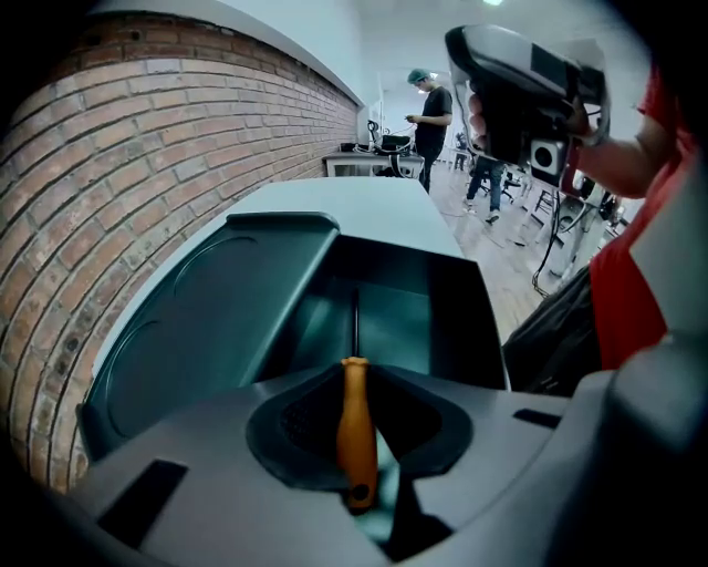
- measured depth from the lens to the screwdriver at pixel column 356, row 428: 0.08 m.
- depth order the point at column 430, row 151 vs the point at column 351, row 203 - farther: The point at column 430, row 151.
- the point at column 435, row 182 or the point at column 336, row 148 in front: The point at column 336, row 148.
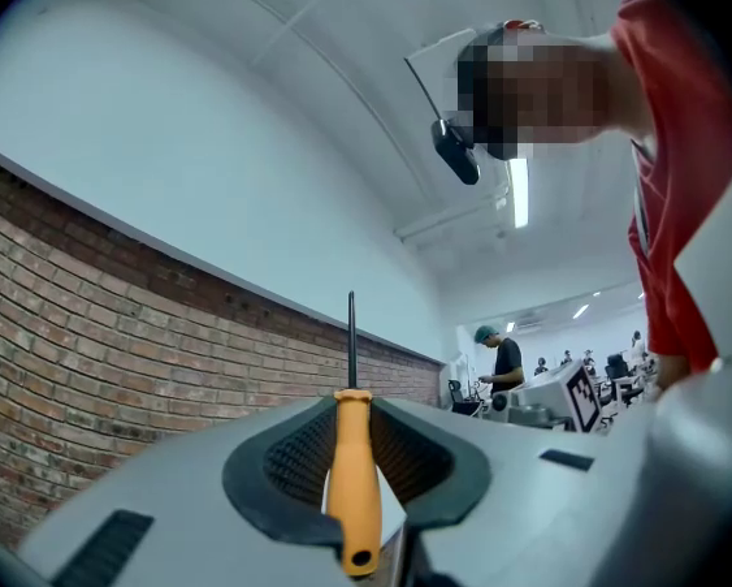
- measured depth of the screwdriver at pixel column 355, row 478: 0.08 m.
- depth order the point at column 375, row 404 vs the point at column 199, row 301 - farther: The point at column 199, row 301.
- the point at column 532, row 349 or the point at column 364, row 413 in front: The point at column 364, row 413.
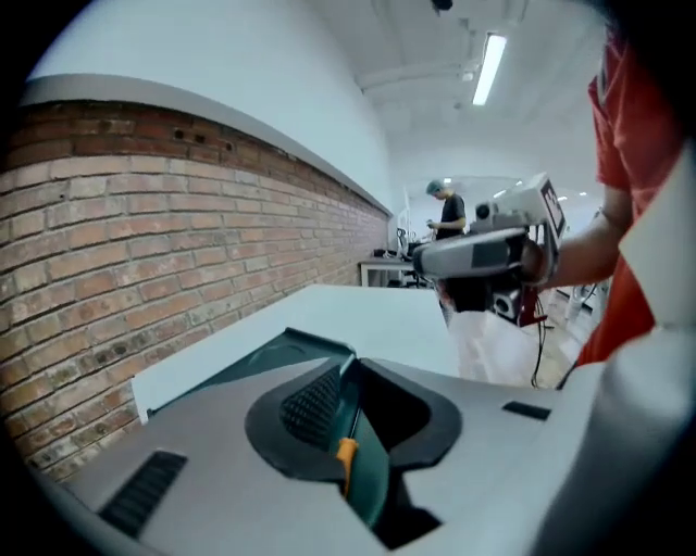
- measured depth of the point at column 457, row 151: 2.31 m.
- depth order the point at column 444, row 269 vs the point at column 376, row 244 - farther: The point at column 376, row 244.
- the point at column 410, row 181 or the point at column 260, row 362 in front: The point at column 260, row 362.
